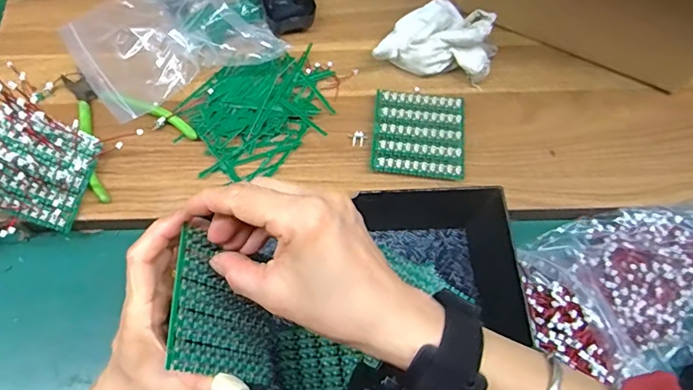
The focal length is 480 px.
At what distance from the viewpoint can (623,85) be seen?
0.514 meters

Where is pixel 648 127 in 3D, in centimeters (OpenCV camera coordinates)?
(28.1, -6.2, 49.8)

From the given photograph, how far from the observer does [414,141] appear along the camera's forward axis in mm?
456

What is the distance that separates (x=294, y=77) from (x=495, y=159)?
20.5 cm

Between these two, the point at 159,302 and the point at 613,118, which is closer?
the point at 159,302

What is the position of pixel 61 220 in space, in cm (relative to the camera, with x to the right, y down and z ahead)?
(-24.5, 2.2, 39.0)

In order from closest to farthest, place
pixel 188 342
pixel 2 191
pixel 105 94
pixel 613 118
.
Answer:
pixel 188 342 → pixel 2 191 → pixel 105 94 → pixel 613 118

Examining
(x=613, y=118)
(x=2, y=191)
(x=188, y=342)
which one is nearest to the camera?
(x=188, y=342)

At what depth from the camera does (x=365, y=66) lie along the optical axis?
504mm

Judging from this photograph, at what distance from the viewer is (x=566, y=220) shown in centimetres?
47.5

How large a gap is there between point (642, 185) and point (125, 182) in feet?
1.539

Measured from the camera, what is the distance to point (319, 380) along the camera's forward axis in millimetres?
363

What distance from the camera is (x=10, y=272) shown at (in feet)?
1.314

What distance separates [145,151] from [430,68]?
0.283 meters

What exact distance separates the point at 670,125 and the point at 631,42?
87 mm

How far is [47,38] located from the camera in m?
0.485

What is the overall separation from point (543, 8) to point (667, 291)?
10.87 inches

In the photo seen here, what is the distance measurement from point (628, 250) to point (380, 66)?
280 millimetres

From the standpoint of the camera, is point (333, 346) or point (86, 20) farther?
point (86, 20)

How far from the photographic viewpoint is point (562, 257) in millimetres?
449

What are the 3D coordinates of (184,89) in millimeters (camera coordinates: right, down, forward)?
(-162, -104, 471)

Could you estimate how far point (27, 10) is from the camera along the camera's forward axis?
496 millimetres

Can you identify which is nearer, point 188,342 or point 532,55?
point 188,342
